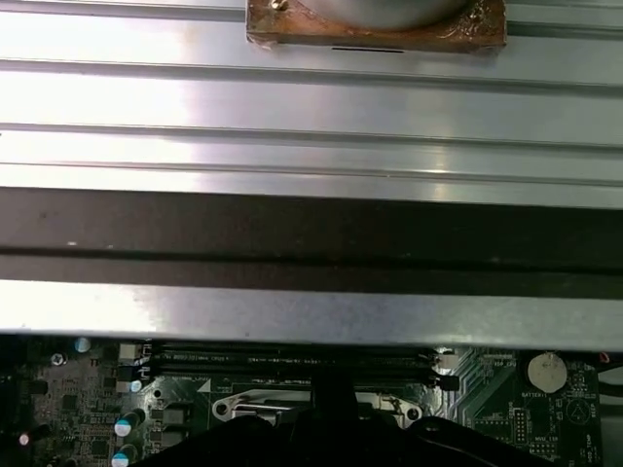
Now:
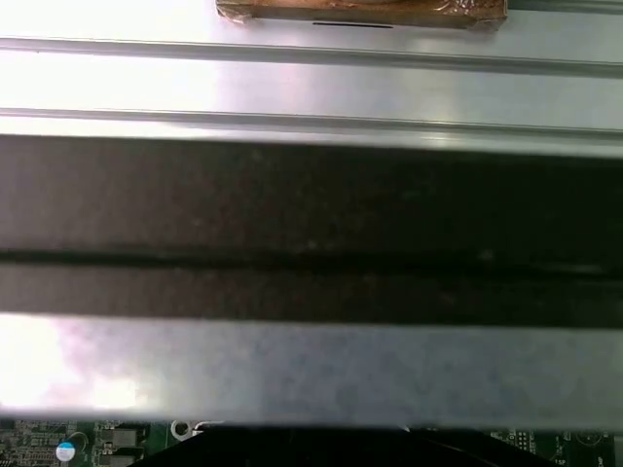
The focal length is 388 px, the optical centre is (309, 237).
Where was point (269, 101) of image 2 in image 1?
[292, 119]
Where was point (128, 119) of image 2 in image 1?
[167, 134]
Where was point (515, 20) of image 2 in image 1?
[514, 46]
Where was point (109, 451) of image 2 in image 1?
[158, 429]
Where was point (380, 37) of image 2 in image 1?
[392, 61]
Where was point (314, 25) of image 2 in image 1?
[333, 50]
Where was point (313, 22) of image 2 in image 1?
[332, 48]
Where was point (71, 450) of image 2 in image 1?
[127, 427]
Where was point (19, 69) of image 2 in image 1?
[70, 90]
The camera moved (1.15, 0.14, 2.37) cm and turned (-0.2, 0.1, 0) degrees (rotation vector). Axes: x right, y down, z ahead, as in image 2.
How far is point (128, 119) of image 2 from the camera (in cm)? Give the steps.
Match in image 1: (167, 134)
Lens distortion: small
Corrected for the turn = (167, 134) rotated by (0.2, -0.1, 0) degrees = (166, 132)
Shift in x = 166 - 128 = 38 px
Pixels from centre = 166 - 309 = -143 px
Depth = (focal length · move right - pixels from centre · move ahead) / shift = (388 · 1.15 - (-143) · 2.37) / 38 = (446.2 - (-338.91)) / 38 = 785.11 / 38 = 20.7 cm
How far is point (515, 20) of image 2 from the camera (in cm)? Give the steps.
Match in image 1: (514, 46)
Lens distortion: small
Corrected for the turn = (514, 46) rotated by (0.2, -0.1, 0) degrees = (513, 44)
Shift in y = 44 - 20 = 24 px
Pixels from centre = 44 - 237 = -193 px
Depth = (focal length · move down - pixels from centre · move ahead) / shift = (388 · 0.14 - (-193) · 2.37) / 24 = (54.32 - (-457.41)) / 24 = 511.73 / 24 = 21.3 cm
